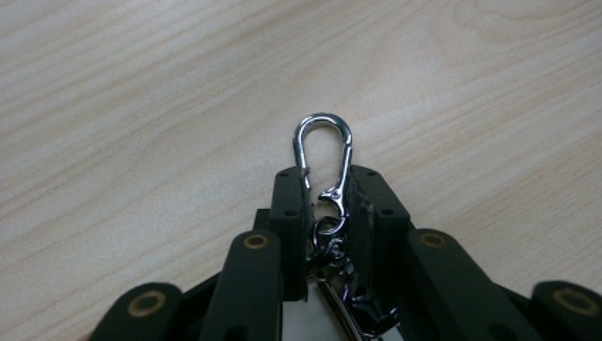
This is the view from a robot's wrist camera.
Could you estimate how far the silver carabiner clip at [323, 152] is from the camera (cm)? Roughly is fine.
12

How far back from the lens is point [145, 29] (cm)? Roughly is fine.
13

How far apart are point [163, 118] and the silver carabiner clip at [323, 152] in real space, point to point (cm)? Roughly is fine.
7

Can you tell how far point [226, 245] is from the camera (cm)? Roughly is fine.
11

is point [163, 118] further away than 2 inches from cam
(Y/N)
Y

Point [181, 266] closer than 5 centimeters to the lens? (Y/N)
N

